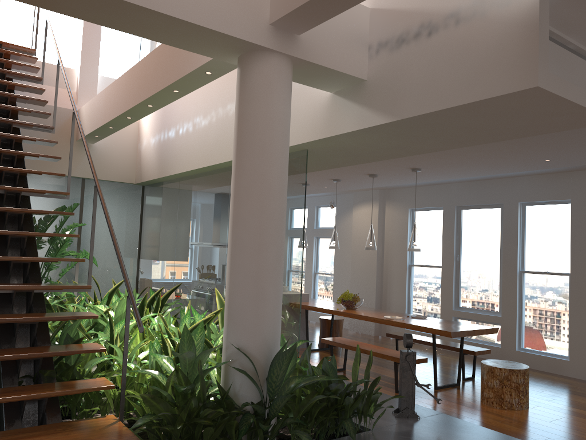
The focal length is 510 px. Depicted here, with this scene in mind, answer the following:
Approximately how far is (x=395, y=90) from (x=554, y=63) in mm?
850

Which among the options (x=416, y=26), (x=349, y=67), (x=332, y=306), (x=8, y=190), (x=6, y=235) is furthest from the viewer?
(x=332, y=306)

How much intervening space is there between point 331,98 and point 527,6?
4.66 feet

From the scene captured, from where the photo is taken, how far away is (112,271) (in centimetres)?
657

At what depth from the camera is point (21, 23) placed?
719cm

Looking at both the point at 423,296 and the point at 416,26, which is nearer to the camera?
the point at 416,26

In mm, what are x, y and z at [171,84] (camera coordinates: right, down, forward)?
(-933, -1044, 3913)

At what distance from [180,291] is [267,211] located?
3164 millimetres

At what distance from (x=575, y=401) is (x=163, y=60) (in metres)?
5.37

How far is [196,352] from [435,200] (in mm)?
6562

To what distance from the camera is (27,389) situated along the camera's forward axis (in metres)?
2.63

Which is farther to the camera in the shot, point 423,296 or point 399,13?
point 423,296

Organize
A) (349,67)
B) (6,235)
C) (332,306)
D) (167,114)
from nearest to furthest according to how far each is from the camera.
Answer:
(349,67) → (6,235) → (167,114) → (332,306)

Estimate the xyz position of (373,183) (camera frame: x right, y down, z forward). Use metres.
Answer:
(1.19, -0.54, 7.48)

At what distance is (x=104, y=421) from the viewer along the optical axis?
2649 millimetres

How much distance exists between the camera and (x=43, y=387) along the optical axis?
2.69 m

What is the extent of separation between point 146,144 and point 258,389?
4.51 metres

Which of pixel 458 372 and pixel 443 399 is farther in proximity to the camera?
pixel 458 372

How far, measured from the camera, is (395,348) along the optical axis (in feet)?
26.7

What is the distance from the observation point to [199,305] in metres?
5.24

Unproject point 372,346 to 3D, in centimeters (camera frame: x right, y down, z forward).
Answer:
(95, 151, 606)

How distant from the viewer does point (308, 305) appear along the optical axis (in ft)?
24.1

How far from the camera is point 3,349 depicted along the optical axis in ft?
9.21
